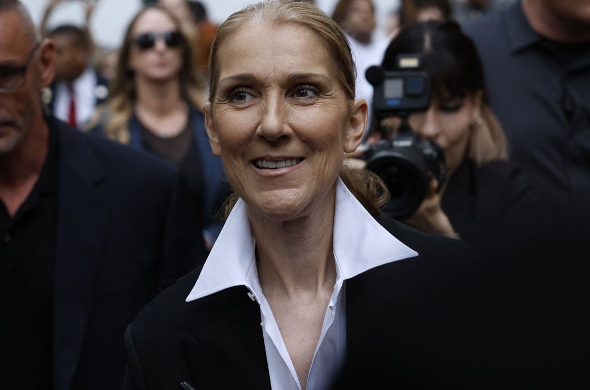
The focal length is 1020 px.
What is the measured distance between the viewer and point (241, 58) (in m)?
2.41

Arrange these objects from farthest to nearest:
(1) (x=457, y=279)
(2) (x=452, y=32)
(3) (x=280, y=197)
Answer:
(2) (x=452, y=32), (3) (x=280, y=197), (1) (x=457, y=279)

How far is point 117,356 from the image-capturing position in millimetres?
3357

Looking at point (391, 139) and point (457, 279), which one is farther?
point (391, 139)

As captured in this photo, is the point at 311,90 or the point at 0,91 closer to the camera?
the point at 311,90

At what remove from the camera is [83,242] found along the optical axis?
3.43 m

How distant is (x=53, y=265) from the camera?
341 cm

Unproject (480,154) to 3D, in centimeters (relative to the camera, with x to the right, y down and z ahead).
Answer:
(70, -15, 385)

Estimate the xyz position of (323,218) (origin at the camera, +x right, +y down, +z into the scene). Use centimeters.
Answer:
(7, 6, 248)

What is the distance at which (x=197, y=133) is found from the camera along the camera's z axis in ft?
18.1

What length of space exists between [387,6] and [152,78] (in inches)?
182

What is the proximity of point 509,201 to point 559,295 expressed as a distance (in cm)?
252

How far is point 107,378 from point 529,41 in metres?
2.31

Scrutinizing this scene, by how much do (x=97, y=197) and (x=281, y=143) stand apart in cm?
134

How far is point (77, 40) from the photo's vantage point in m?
8.07

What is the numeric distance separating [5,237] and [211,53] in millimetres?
1261

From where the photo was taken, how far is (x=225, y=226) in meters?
2.51

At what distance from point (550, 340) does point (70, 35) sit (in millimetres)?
7469

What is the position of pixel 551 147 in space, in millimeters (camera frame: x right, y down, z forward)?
(1049, -196, 4166)

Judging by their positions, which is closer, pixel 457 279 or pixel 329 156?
pixel 457 279

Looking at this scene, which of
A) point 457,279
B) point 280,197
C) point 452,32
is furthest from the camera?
point 452,32

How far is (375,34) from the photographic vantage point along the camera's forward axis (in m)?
9.75

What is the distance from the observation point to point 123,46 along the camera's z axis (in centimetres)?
599
